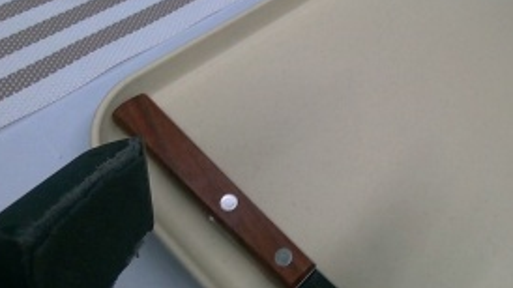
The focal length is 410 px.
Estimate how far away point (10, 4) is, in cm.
20.1
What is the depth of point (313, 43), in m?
0.211
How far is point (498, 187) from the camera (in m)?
0.177
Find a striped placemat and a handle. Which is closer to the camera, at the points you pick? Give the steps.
Striped placemat: pixel (36, 15), depth: about 19.9 cm
Handle: pixel (139, 116), depth: about 16.1 cm
Comparison: 16.1 < 19.9
Answer: handle
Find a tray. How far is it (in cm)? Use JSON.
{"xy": [500, 34], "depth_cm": 23.8}
